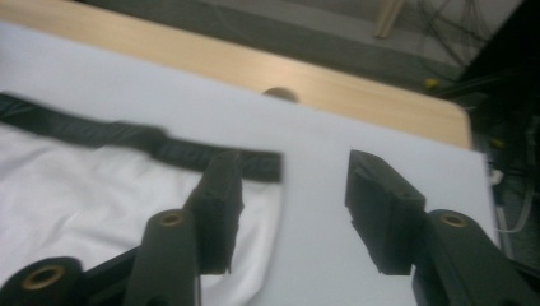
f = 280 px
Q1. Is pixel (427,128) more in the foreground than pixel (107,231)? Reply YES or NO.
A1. NO.

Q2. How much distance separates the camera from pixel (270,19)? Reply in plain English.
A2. The picture puts pixel (270,19) at a depth of 1570 millimetres.

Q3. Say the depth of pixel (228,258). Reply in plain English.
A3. Pixel (228,258) sits 75 millimetres from the camera.

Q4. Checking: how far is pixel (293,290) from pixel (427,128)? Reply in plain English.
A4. The distance from pixel (293,290) to pixel (427,128) is 275 millimetres.

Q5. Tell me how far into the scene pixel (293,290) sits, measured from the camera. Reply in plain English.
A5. From the viewpoint of this photo, pixel (293,290) is 232 millimetres away.

